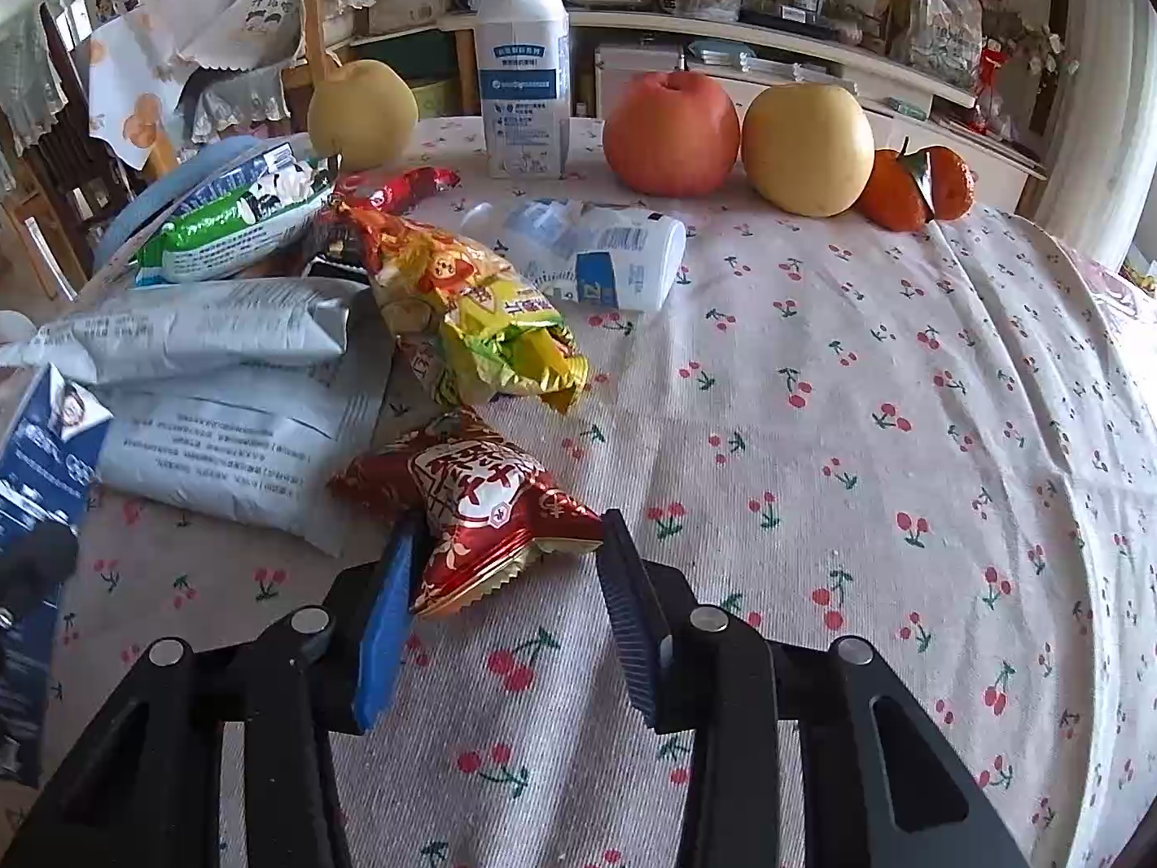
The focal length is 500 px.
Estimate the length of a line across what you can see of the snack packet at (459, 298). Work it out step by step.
Real size ~ 4.1 cm
Endpoints: (399, 342), (508, 263)
Apparent size = sqrt((508 - 399)**2 + (342 - 263)**2) = 135 px
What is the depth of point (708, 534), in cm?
12.9
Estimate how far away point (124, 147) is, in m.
0.86
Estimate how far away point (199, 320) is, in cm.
12.0
